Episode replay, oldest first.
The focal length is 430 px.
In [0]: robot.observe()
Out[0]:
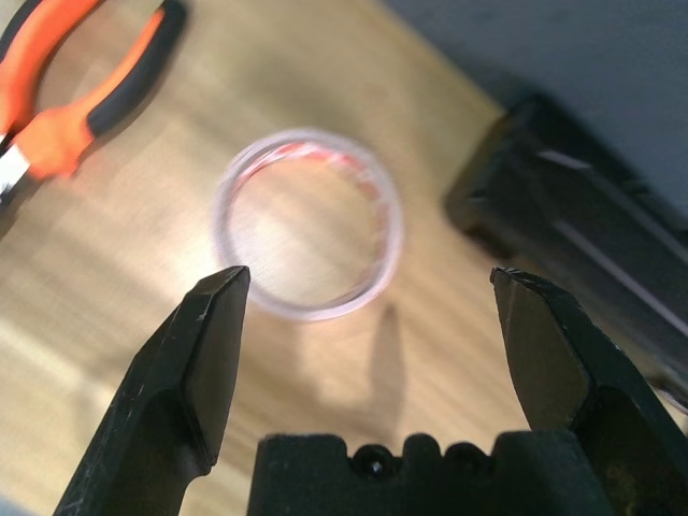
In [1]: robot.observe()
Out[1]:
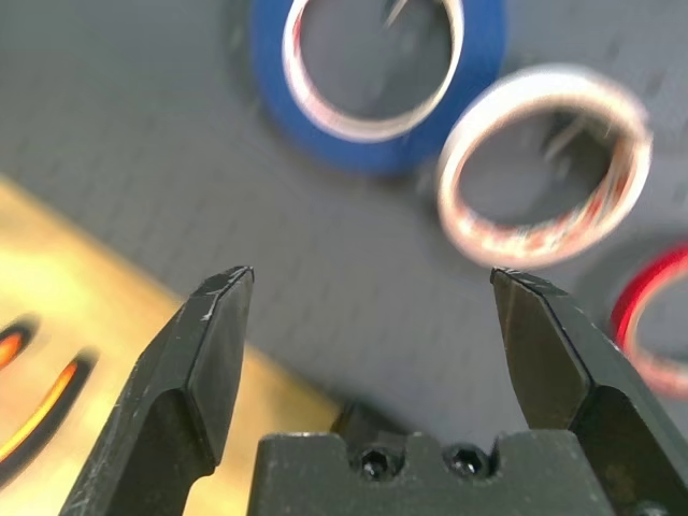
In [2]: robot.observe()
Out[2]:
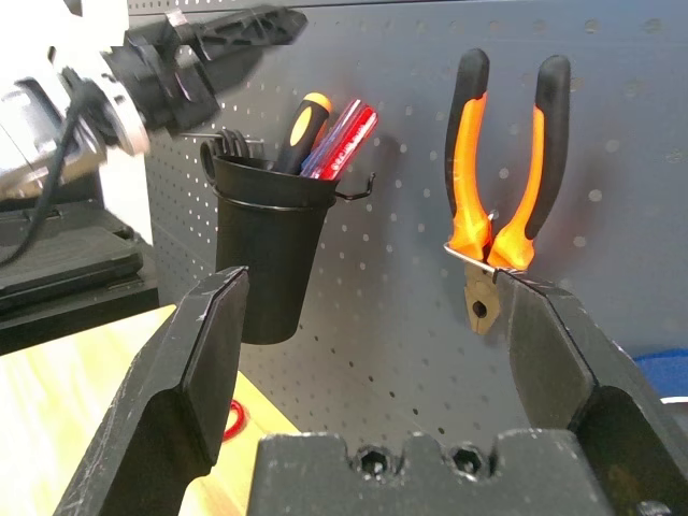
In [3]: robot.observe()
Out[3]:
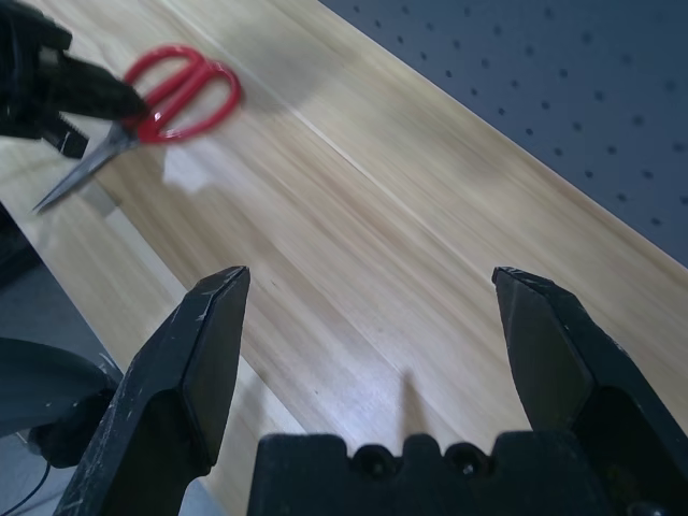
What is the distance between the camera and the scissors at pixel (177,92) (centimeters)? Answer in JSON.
{"result_cm": 30.8}
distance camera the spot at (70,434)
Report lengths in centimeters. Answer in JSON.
{"result_cm": 43.5}
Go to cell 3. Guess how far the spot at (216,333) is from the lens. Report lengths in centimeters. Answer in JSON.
{"result_cm": 9.9}
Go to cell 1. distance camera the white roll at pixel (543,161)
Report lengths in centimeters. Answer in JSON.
{"result_cm": 21.2}
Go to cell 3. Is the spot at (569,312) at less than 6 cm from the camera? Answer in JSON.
{"result": false}
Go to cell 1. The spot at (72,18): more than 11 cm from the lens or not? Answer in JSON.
{"result": true}
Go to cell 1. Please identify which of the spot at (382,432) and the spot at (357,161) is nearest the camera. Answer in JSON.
{"result": "spot at (357,161)"}
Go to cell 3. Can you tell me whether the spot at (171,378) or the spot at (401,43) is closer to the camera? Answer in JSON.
{"result": "spot at (171,378)"}
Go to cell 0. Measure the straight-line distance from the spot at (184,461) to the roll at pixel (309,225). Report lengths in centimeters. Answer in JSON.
{"result_cm": 13.4}
